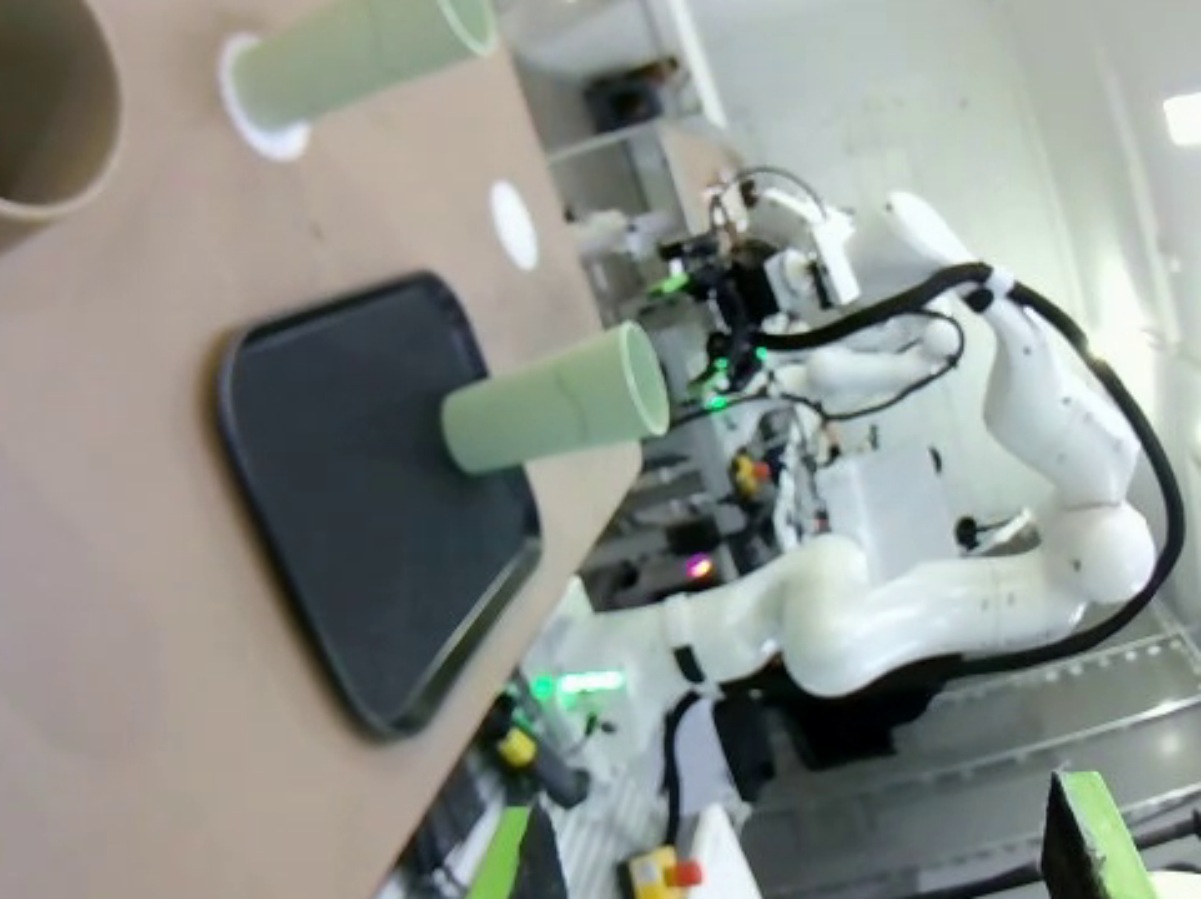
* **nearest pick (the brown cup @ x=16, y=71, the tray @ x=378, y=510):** the brown cup
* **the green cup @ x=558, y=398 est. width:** 7.1 centimeters
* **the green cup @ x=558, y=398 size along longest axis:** 17.6 centimeters
